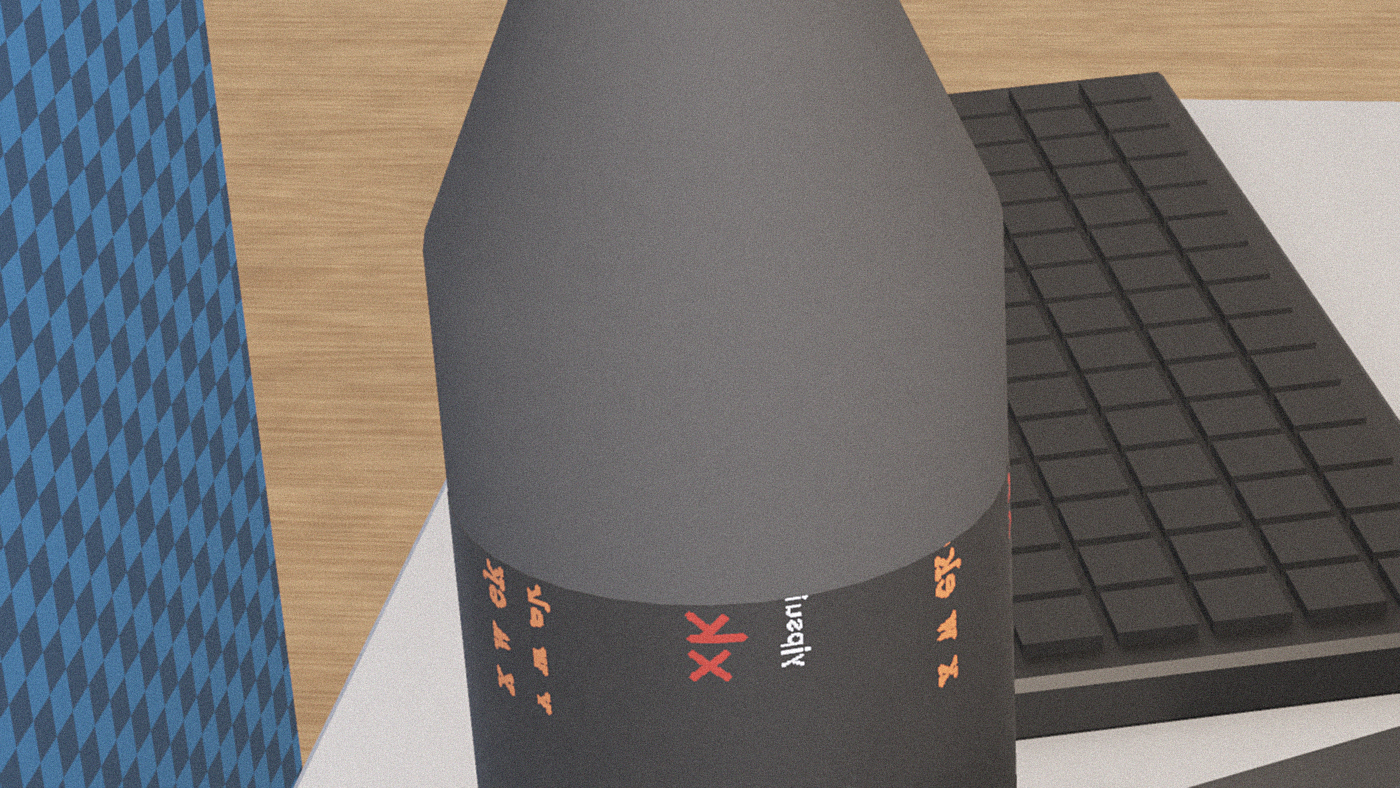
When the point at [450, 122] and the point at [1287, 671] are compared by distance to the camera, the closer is the point at [1287, 671].
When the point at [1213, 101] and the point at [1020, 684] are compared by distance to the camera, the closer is the point at [1020, 684].
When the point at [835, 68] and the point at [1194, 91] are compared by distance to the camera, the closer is the point at [835, 68].
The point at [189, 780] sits 1036 millimeters from the camera.
